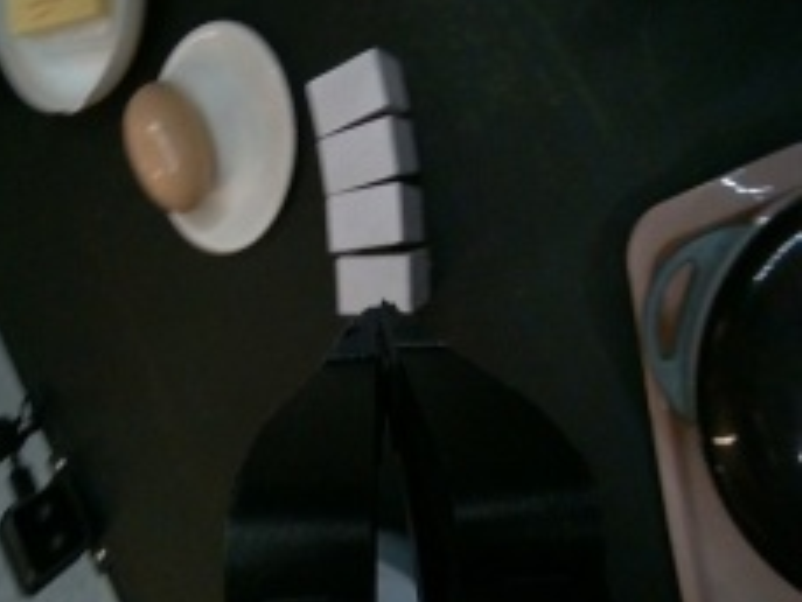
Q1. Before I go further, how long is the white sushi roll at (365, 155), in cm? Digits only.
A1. 5.0

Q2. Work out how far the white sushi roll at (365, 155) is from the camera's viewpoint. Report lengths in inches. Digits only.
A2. 10.7

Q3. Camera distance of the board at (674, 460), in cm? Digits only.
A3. 25.0

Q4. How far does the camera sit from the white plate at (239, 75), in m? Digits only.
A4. 0.332

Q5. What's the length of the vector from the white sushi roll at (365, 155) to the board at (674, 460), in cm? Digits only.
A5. 17.8

